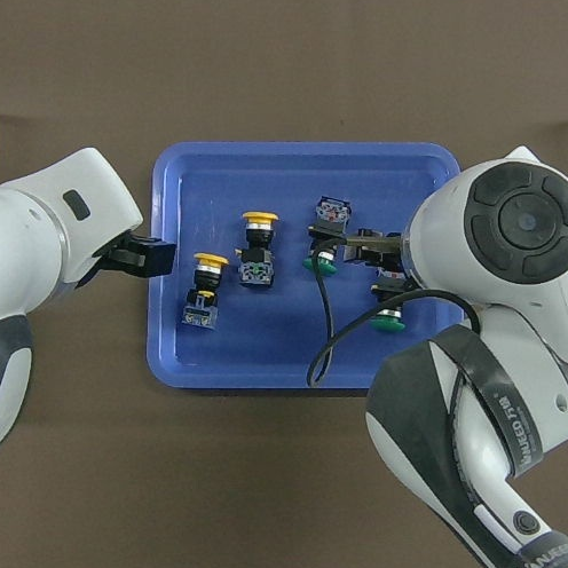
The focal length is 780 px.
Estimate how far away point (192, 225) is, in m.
0.887
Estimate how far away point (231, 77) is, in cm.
91.2
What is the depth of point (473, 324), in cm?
49.3
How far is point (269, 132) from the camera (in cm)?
89.5
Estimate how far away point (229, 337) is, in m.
0.866
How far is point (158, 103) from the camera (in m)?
0.901
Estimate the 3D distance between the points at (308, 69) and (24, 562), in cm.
62.6
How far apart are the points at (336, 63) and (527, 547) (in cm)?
64.4
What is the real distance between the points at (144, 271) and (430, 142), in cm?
38.7
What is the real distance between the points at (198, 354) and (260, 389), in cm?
7.9
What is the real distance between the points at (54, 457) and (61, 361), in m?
0.104
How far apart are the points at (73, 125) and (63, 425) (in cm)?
33.7
